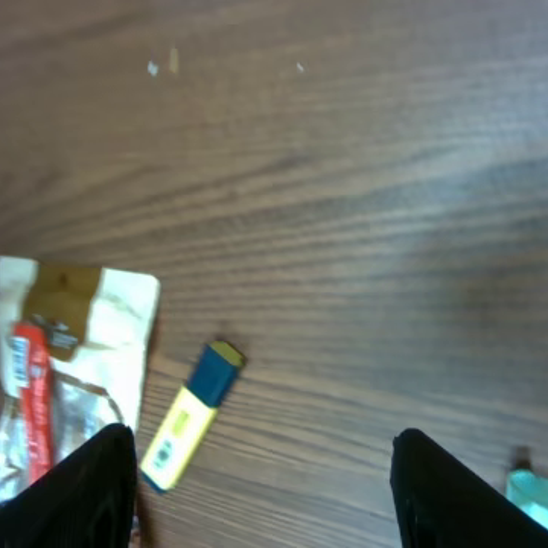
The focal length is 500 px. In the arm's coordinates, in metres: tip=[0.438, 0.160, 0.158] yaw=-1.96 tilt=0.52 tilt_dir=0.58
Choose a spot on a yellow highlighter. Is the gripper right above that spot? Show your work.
Yellow highlighter: pixel (189, 417)
Spot straight below the gripper: (413, 300)
Offset right in the picture: about -0.126 m
Offset up in the picture: about -0.081 m
Picture right, in the arm's axes = (cos(yaw), sin(yaw)) = (cos(-1.96), sin(-1.96)) = (-0.379, -0.925)
Picture up, in the arm's axes = (-sin(yaw), cos(yaw)) = (0.925, -0.379)
Move = offset right * picture right + offset up * picture up = -0.126 * (-0.379, -0.925) + (-0.081) * (0.925, -0.379) = (-0.027, 0.147) m
New position = tip + move = (0.438, 0.160) + (-0.027, 0.147) = (0.411, 0.307) m
Length of the move = sqrt((-0.027)^2 + 0.147^2) = 0.149 m
Lined up (within 0.02 m)? 0.149 >= 0.02, so no
